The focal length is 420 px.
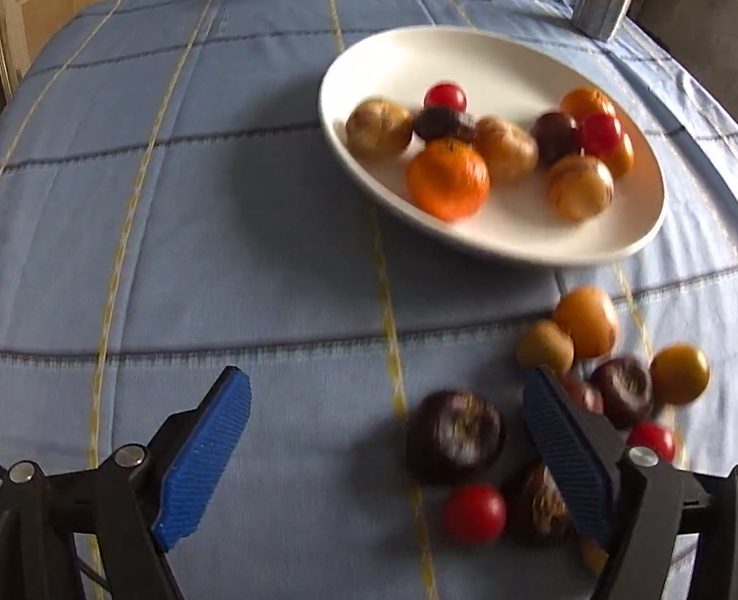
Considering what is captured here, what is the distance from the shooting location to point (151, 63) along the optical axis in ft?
1.055

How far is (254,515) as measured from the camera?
0.163 meters

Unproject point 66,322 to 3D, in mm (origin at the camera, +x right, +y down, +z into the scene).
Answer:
(-177, 17, 195)

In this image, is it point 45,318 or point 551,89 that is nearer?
point 45,318

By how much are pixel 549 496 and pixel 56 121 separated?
45.0cm

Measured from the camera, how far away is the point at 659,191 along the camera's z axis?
23.1 centimetres

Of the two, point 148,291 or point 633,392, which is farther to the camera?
point 148,291

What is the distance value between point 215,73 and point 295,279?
23.1 centimetres

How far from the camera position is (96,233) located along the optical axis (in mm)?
225

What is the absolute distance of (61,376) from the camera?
0.181 m

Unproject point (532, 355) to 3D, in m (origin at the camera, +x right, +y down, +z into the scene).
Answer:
(0.079, 0.028, 0.189)

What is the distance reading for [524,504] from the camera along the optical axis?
155 millimetres

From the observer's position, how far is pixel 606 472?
68 millimetres

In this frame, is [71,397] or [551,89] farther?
[551,89]

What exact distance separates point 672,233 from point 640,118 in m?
0.162

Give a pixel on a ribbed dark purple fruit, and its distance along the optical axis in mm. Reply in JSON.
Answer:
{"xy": [454, 435], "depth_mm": 166}

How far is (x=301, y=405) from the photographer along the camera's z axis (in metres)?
0.190

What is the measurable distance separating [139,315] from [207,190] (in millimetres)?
93
